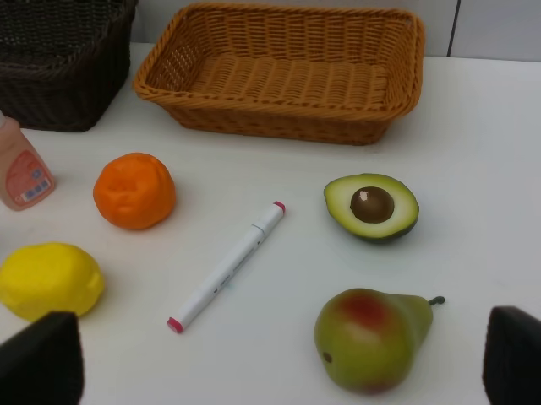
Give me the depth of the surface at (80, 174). 55.0 cm
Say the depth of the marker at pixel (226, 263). 43.6 cm
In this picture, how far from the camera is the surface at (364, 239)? 45.7 cm
